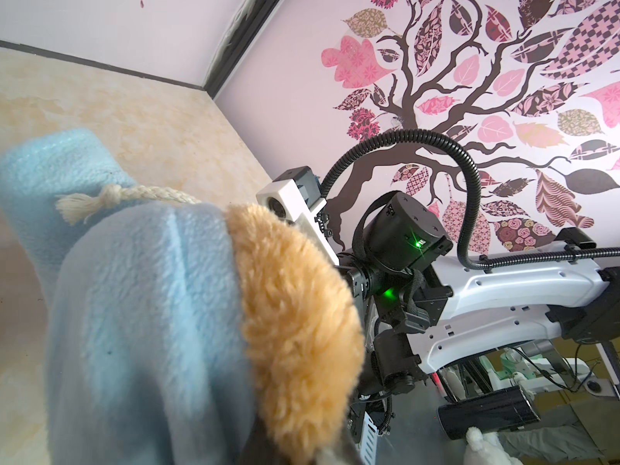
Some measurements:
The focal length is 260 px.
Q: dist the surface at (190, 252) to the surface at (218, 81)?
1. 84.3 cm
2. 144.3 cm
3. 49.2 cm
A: 1.
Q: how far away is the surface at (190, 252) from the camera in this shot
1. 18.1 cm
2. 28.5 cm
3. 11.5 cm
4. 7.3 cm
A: 4.
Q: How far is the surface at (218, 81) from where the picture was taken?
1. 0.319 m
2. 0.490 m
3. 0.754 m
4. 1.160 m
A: 3.
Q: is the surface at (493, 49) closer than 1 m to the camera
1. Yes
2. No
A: 1.
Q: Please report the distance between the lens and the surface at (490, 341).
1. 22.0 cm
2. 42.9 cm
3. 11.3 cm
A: 2.
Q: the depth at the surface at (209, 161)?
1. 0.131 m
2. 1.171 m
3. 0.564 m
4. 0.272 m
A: 3.
